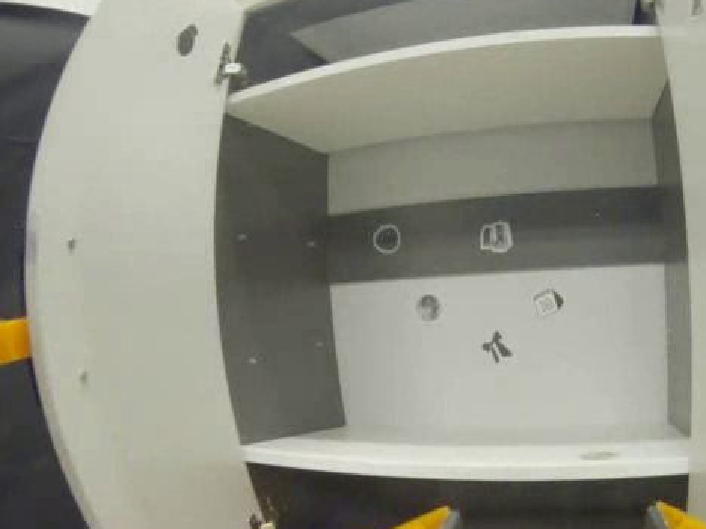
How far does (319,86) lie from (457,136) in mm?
245

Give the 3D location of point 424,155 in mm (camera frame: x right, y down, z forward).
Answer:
(94, -177, 681)

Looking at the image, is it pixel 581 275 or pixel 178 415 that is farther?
pixel 581 275

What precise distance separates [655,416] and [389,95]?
57.9 centimetres

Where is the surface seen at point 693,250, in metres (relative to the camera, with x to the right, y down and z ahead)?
(0.249, -0.019, 0.296)

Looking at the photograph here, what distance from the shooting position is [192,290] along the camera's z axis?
1.587 feet

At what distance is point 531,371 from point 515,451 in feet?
0.619

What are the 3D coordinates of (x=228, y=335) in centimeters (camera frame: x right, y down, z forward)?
(-14.4, 8.2, 52.9)

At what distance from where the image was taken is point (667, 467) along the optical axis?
311 millimetres

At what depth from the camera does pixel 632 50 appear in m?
0.365

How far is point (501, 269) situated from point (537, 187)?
0.135m

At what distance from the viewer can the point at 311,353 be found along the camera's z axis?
67.9 cm

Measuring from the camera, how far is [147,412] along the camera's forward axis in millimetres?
402

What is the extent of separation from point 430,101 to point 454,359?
1.296 ft

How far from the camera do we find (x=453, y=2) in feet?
1.755

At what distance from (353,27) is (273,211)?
0.302 metres

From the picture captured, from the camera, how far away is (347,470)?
43.4cm

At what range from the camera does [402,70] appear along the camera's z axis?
46.4cm

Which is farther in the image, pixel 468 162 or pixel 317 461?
pixel 468 162

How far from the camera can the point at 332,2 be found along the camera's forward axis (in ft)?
1.763

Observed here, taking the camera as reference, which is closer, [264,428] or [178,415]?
[178,415]
